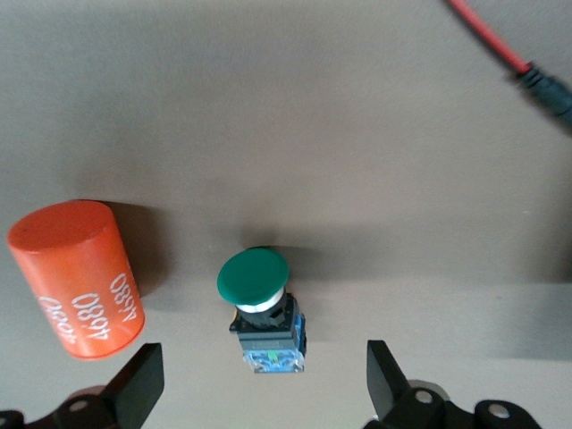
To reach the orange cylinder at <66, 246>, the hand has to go left.
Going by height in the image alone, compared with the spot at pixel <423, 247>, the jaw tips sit lower.
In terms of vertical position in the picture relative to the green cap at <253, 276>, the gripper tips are further down.
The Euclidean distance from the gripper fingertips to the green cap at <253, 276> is 38 mm.
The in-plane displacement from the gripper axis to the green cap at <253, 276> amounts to 8 mm left and 30 mm up.
